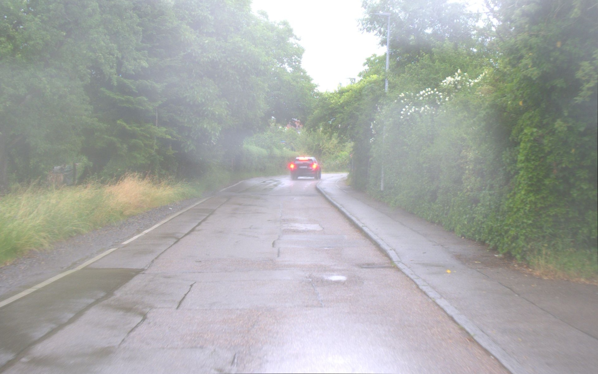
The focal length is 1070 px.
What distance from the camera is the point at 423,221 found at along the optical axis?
79.9ft

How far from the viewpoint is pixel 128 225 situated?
24.6 metres

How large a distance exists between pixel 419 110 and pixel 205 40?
50.8ft

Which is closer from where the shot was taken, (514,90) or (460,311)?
(460,311)

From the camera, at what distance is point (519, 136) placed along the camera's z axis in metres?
16.3

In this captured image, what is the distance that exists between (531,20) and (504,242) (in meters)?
3.95

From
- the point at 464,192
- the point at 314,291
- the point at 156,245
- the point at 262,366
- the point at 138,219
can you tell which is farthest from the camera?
the point at 138,219

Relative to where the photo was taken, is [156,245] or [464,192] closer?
[156,245]

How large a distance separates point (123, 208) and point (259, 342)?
17.9 m

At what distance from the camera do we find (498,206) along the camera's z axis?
57.4ft

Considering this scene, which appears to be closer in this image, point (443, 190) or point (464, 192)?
point (464, 192)

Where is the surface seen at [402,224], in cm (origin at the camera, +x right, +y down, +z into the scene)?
(227, 89, 2294)

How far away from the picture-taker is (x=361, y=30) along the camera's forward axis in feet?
124

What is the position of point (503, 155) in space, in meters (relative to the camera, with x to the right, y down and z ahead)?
(3.30, -0.44, 17.06)

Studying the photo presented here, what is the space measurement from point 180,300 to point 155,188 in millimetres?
21116

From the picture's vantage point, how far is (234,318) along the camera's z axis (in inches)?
408

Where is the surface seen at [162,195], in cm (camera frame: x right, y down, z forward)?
(-407, 37, 3234)

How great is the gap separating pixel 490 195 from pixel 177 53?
83.3 feet

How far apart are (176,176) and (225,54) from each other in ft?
16.5

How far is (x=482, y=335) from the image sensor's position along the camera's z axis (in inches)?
366

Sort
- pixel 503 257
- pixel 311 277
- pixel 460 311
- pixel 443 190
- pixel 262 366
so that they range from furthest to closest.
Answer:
1. pixel 443 190
2. pixel 503 257
3. pixel 311 277
4. pixel 460 311
5. pixel 262 366

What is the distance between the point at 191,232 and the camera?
2256 cm

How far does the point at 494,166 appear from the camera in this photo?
58.6 ft
